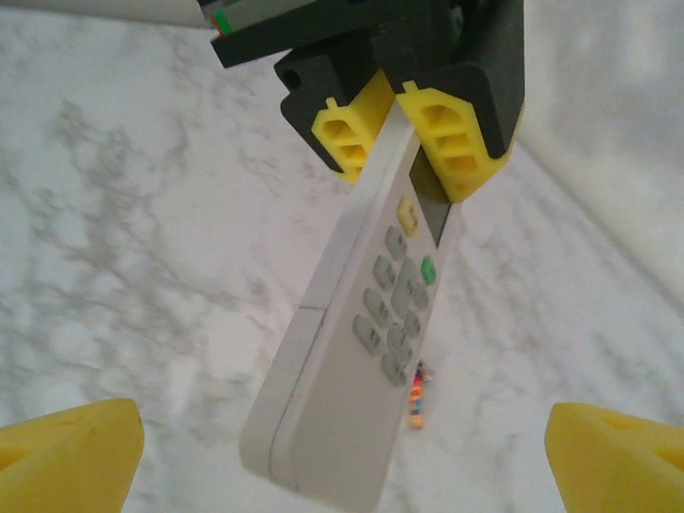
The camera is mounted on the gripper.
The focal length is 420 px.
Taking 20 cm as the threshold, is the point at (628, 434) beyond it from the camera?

no

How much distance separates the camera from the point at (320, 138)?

I'd say 13.7 cm.

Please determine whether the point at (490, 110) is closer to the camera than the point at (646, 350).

yes

